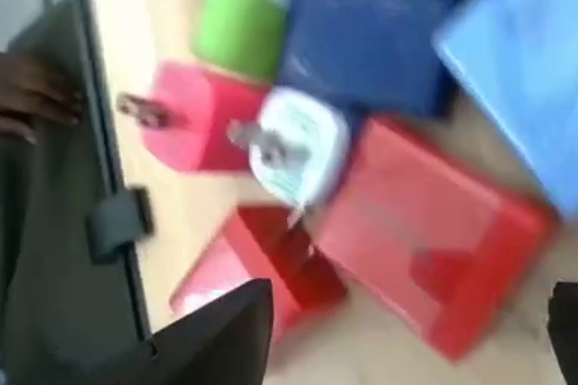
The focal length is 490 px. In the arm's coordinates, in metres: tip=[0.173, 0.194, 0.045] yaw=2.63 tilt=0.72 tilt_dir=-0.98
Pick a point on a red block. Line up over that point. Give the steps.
Red block: at (426, 258)
Spot straight below the gripper: (453, 279)
Offset right in the picture ≈ -0.008 m
Offset up in the picture ≈ 0.005 m
Picture right, in the arm's axes = (cos(yaw), sin(yaw)) = (cos(2.63), sin(2.63)) = (-0.872, 0.490)
Picture up, in the arm's axes = (-sin(yaw), cos(yaw)) = (-0.490, -0.872)
Move = offset right × picture right + offset up × picture up = -0.008 × (-0.872, 0.490) + 0.005 × (-0.490, -0.872) = (0.005, -0.008) m
Goal = tip + move = (0.173, 0.194) + (0.005, -0.008) = (0.178, 0.186) m
Distance to move = √(0.005² + (-0.008)²) = 0.009 m
Lined up already (within 0.02 m)? 0.009 < 0.02, so yes
